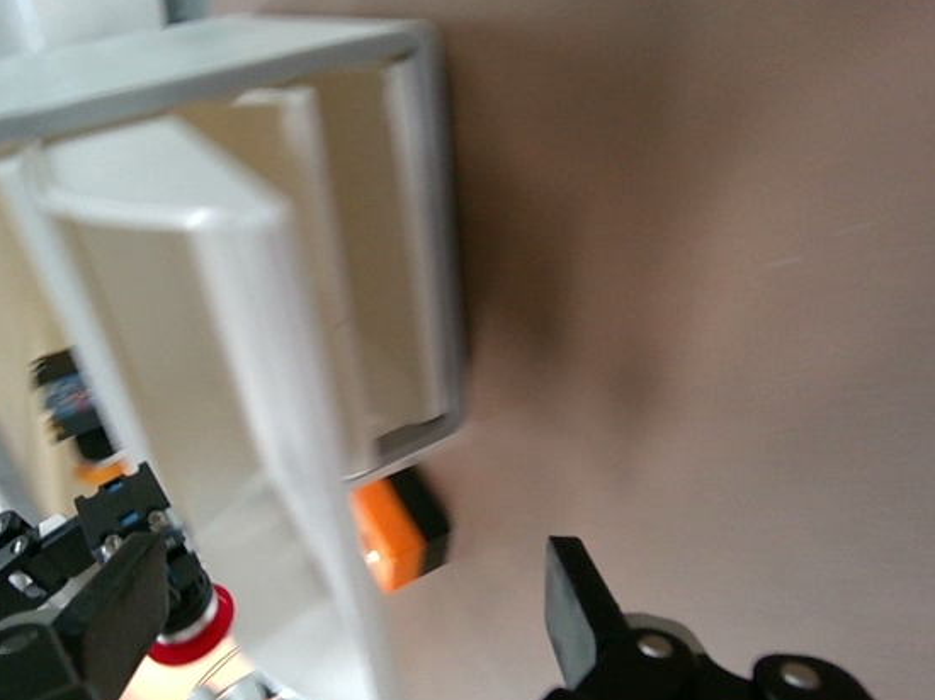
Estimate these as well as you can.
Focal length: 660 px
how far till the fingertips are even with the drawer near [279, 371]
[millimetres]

It's 86 millimetres.

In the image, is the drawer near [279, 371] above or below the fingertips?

The drawer near [279, 371] appears above the fingertips in the image.

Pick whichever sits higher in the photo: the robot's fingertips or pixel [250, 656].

In the photo, the robot's fingertips appear higher than pixel [250, 656].

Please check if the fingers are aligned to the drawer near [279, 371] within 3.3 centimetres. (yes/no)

no

